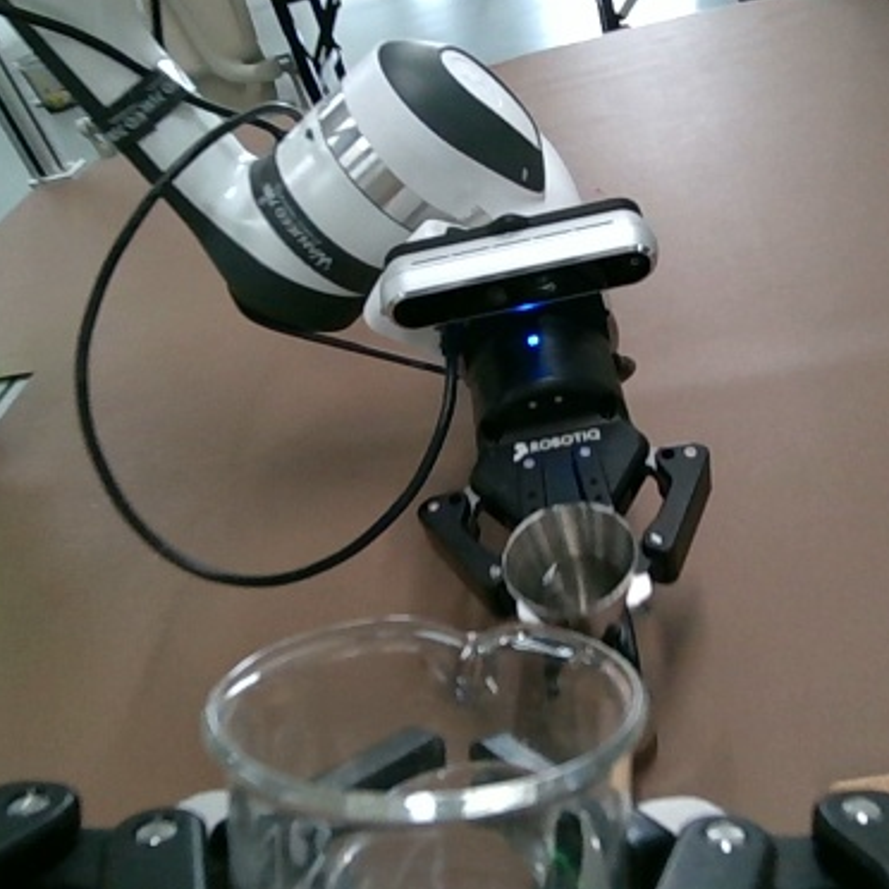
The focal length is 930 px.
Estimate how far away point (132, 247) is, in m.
1.018
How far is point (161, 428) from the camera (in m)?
0.708
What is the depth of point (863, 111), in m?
0.847
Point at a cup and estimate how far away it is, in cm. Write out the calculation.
Pixel: (452, 880)
Edge pixels: (230, 800), (629, 800)
Span in pixels = 629 − 230 = 399 px
Physical span ≈ 4.7 cm
Depth = focal length × physical span ÷ span in pixels = 930 × 4.7 ÷ 399 = 11.0 cm
